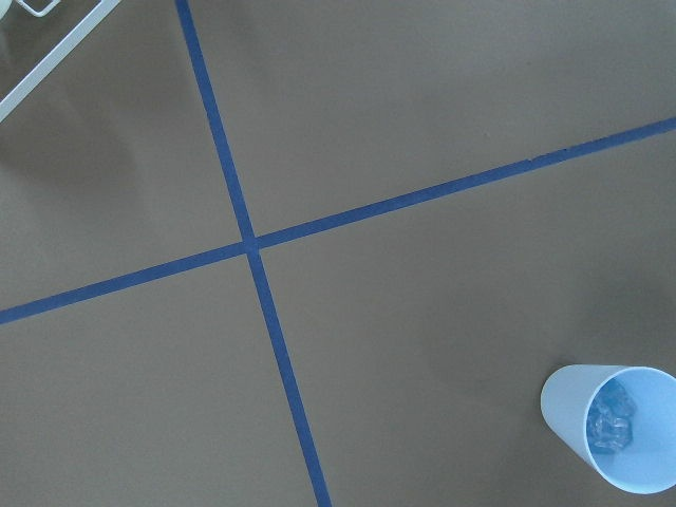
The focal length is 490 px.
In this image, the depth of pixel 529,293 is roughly 38.8 cm.
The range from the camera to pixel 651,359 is 38.9 cm.
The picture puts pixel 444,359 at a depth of 38.2 cm.
